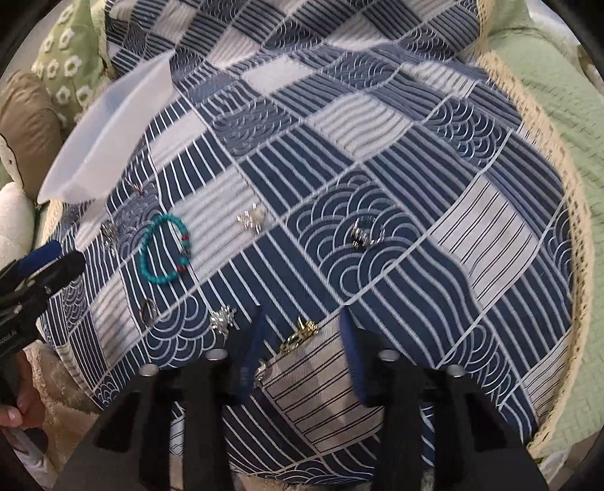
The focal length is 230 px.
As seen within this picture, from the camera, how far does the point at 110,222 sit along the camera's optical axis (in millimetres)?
198

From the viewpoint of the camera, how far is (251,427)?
12.3 centimetres

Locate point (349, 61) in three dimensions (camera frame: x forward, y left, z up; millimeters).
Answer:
(217, -63, 242)

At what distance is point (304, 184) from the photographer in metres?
0.168

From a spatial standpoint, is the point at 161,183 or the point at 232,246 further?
the point at 161,183

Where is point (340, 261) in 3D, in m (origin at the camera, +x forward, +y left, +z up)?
(0.146, -0.025, -0.006)

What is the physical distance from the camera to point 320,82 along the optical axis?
0.211 meters

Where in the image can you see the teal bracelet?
[162,249]

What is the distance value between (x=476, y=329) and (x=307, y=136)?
7.87 inches

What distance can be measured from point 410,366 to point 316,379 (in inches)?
2.94

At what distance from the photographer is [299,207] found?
6.39 inches

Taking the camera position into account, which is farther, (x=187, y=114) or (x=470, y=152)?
(x=187, y=114)

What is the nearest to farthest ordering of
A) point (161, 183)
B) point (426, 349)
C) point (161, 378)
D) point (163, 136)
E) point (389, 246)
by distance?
1. point (161, 378)
2. point (426, 349)
3. point (389, 246)
4. point (161, 183)
5. point (163, 136)

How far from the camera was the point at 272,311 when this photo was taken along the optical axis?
144 millimetres

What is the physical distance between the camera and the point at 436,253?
0.445ft

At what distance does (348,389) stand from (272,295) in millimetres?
76

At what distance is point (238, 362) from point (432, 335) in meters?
0.113

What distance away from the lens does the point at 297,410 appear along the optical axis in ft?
0.399
